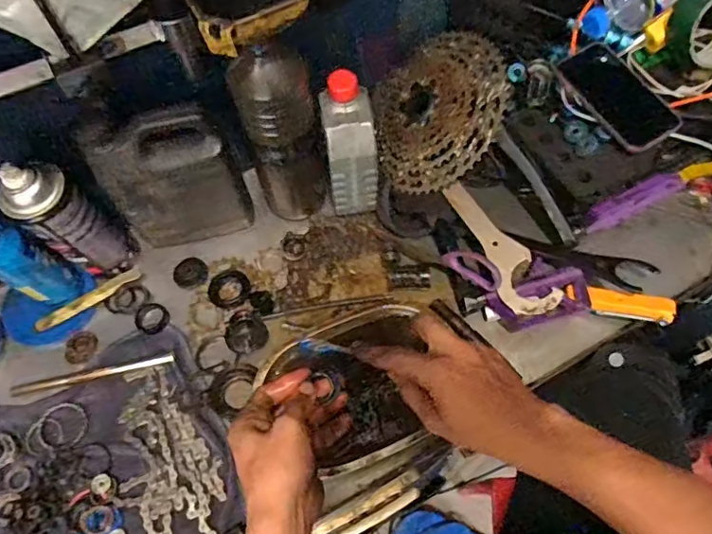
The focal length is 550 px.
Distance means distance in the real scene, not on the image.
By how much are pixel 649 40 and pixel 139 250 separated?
2.287 ft

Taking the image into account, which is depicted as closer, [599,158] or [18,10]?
[18,10]

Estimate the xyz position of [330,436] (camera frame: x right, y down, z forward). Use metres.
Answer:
(-0.022, 0.155, 0.502)

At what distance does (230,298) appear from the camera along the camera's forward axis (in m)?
0.649

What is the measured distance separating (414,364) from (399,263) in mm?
218

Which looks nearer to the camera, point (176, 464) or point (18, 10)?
point (18, 10)

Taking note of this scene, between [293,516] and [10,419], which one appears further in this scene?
[10,419]

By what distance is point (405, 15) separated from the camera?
2.174ft

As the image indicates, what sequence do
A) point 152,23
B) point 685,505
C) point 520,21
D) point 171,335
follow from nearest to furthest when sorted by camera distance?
1. point 685,505
2. point 152,23
3. point 171,335
4. point 520,21

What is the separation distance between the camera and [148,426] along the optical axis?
0.583 meters

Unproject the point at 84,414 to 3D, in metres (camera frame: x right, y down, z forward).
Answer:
(-0.288, 0.157, 0.604)

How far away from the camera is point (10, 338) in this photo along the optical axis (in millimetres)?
648

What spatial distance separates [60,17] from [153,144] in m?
0.130

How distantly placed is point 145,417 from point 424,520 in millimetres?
851

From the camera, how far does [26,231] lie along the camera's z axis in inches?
21.95

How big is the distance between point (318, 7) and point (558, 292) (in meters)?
0.433

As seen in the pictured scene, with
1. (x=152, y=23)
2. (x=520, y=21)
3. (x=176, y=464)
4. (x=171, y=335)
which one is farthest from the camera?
(x=520, y=21)

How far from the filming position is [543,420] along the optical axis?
1.369 ft

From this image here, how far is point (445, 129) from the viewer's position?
0.613 metres

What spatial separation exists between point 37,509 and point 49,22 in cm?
45.2

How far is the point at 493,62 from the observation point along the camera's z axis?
60.0cm

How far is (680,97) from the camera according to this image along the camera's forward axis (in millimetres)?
646

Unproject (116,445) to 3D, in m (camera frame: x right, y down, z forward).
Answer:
(-0.245, 0.184, 0.580)
